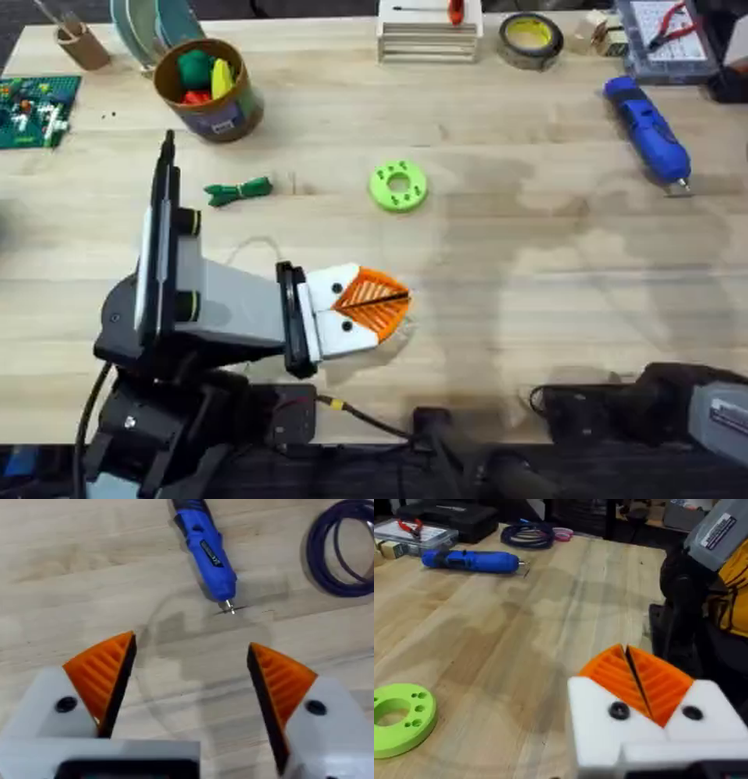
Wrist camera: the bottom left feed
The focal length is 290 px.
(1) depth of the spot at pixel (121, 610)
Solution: about 17.8 in
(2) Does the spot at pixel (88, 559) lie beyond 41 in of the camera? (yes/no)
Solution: no
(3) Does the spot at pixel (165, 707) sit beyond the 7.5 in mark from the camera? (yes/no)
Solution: yes
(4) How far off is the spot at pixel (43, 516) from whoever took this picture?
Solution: about 17.2 in
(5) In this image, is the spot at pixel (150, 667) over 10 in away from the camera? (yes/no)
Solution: yes
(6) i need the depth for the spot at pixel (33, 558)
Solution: about 17.3 in
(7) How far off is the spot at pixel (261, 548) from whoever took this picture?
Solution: about 18.4 in
